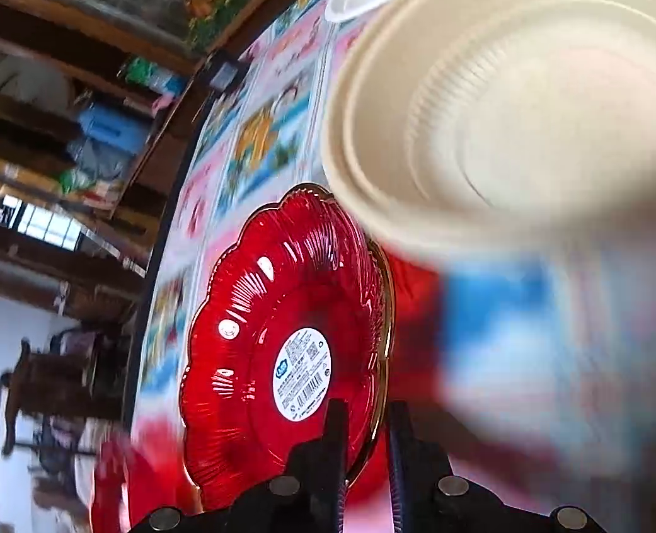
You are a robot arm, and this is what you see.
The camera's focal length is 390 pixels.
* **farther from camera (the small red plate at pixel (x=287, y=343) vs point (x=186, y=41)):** Point (x=186, y=41)
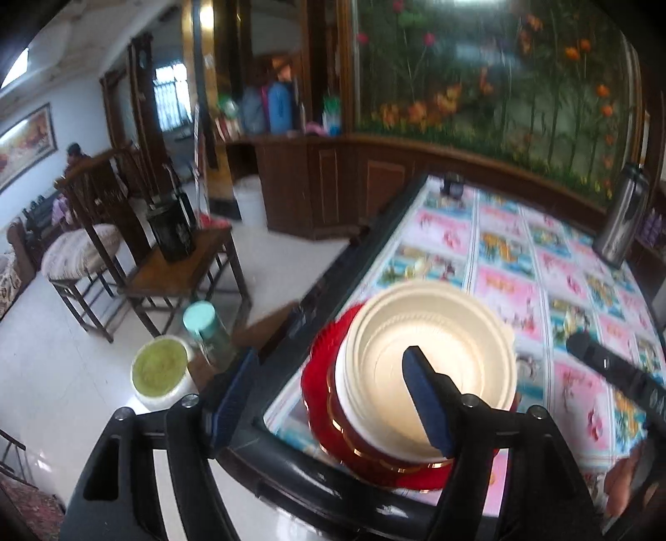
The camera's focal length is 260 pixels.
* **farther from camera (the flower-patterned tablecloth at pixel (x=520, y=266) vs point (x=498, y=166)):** Point (x=498, y=166)
